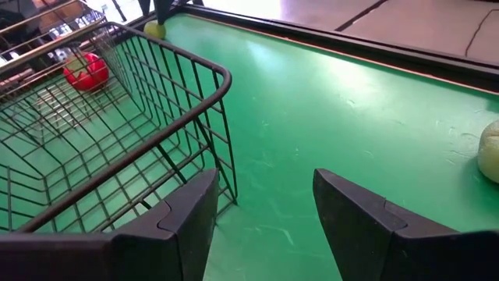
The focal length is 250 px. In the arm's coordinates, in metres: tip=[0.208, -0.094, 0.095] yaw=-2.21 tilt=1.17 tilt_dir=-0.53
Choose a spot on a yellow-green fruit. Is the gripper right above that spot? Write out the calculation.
Yellow-green fruit: pixel (489, 139)
Where the gripper would land: (301, 270)
Error right in the image ≈ 0.152 m
Error up in the image ≈ 0.067 m
Image right, in the arm's axes = (cos(yaw), sin(yaw)) = (cos(-2.21), sin(-2.21)) = (-0.597, -0.803)
Image up, in the arm's axes = (-sin(yaw), cos(yaw)) = (0.803, -0.597)
Move = error right × image right + error up × image up = 0.152 × (-0.597, -0.803) + 0.067 × (0.803, -0.597) = (-0.037, -0.162) m
New position = tip + move = (0.208, -0.094) + (-0.037, -0.162) = (0.171, -0.256) m
Distance to move = √((-0.037)² + (-0.162)²) = 0.166 m
Lined up (within 0.02 m)? 0.166 ≥ 0.02, so no
